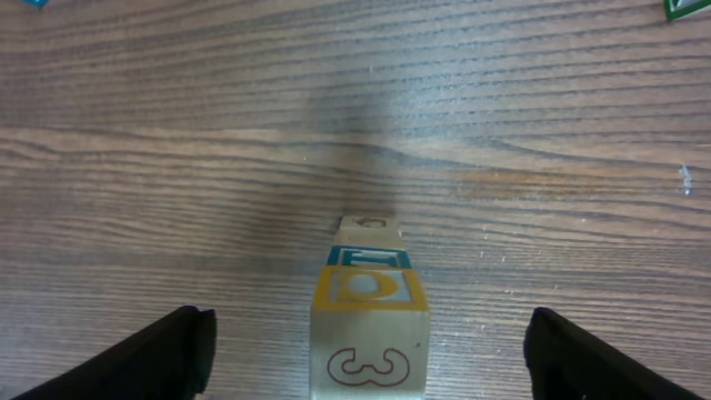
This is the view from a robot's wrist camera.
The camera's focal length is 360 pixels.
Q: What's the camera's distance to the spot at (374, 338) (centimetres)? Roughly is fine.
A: approximately 9cm
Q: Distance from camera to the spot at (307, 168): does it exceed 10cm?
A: yep
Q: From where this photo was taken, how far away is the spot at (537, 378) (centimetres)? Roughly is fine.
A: approximately 9cm
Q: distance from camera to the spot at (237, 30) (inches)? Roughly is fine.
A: approximately 8in
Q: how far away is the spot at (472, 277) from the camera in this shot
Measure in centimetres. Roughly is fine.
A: approximately 21cm
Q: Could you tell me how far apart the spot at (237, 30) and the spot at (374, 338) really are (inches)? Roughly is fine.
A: approximately 7in
